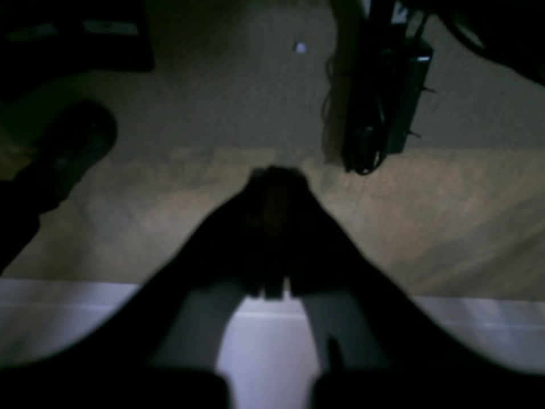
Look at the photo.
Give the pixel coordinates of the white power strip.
I can't answer that: there isn't a white power strip in the photo.

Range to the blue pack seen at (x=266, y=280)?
I'd need a view that shows the blue pack, and this one doesn't.

Give the pixel coordinates of the pale ledge.
(x=497, y=318)

